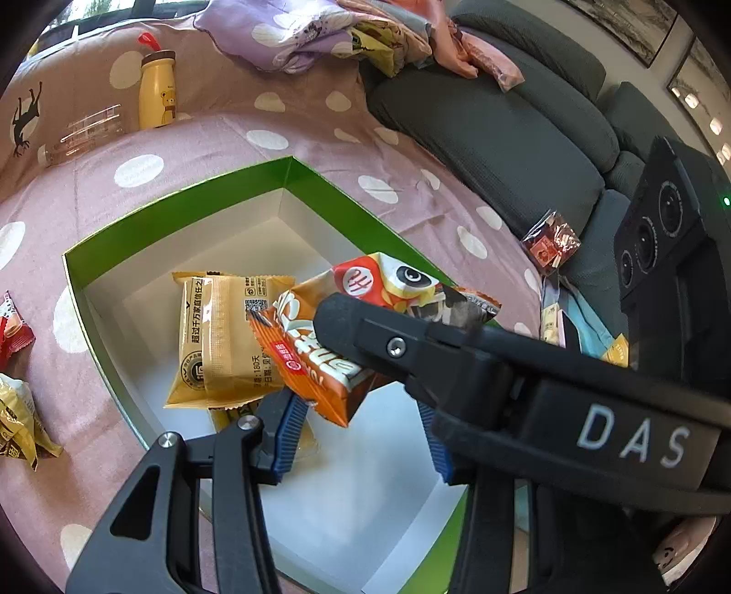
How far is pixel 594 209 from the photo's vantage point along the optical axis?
0.541m

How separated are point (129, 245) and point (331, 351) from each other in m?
0.162

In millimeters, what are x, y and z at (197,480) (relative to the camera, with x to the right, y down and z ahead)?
(-53, 57, 62)

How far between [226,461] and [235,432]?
12 mm

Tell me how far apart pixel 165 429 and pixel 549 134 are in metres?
0.904

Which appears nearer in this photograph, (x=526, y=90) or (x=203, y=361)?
(x=203, y=361)

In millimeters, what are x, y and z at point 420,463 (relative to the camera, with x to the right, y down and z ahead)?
(40, 124, 183)

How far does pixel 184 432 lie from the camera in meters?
0.132

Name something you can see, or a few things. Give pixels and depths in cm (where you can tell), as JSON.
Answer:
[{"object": "green-rimmed white box", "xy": [183, 215], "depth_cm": 16.3}, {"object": "pink polka-dot cloth", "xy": [320, 151], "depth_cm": 40.0}, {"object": "red packet", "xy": [548, 242], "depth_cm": 50.5}, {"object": "tan-yellow packet", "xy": [219, 347], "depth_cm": 12.9}, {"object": "orange snack packet", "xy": [315, 361], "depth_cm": 8.5}, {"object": "yellow bottle", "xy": [156, 92]}]

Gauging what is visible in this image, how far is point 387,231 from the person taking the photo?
0.205m

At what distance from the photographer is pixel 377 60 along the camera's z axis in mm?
541

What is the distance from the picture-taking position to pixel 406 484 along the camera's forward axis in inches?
6.65

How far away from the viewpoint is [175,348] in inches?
6.24

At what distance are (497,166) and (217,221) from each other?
62.5 centimetres

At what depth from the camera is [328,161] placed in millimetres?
392

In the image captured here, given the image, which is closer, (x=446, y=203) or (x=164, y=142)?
(x=164, y=142)

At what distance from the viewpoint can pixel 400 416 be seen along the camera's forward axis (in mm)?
201

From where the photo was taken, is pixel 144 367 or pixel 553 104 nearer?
pixel 144 367
